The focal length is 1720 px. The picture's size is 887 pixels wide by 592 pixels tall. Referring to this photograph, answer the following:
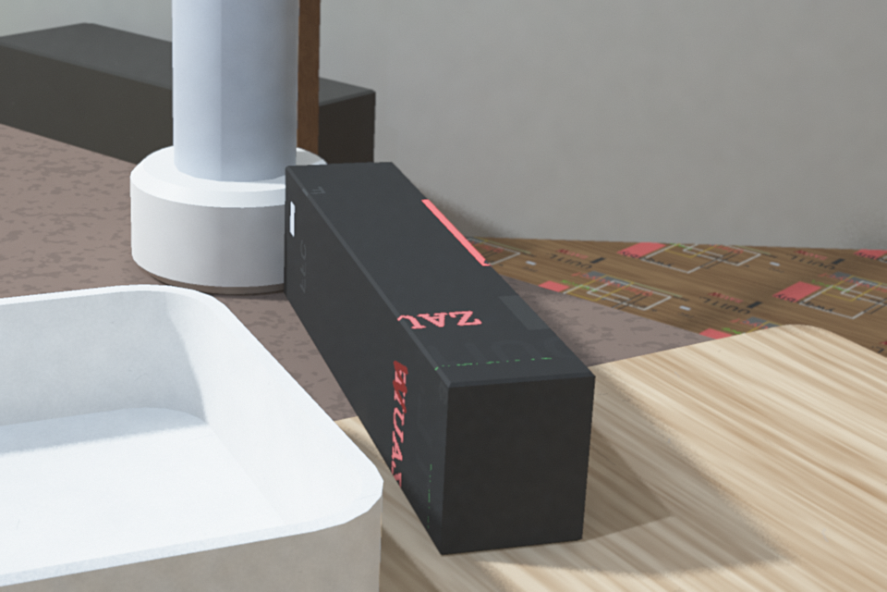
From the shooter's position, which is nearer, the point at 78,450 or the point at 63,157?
the point at 78,450

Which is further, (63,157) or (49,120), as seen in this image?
(49,120)

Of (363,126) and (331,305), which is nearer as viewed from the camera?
(331,305)

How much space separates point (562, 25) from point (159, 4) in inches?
27.32

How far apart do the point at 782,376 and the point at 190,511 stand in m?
0.196

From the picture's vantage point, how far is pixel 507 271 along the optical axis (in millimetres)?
2942

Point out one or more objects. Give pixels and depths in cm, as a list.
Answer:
- box [439, 360]: 40.2 cm

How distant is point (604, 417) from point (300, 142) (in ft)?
5.153

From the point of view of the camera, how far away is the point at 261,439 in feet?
1.375

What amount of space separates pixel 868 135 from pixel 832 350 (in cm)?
262.6

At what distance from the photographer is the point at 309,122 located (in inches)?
79.82

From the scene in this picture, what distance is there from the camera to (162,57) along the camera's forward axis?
272.7 centimetres

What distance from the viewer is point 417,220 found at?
1.642 feet

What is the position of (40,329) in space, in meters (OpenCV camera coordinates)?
(-0.105, 0.009, 0.449)

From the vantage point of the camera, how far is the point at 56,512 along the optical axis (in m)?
0.410

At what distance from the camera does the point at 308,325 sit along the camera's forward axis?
530 millimetres

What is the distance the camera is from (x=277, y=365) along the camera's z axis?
0.413 m

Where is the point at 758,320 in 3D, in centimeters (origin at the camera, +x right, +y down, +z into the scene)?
(50.8, 4.0, 277.4)
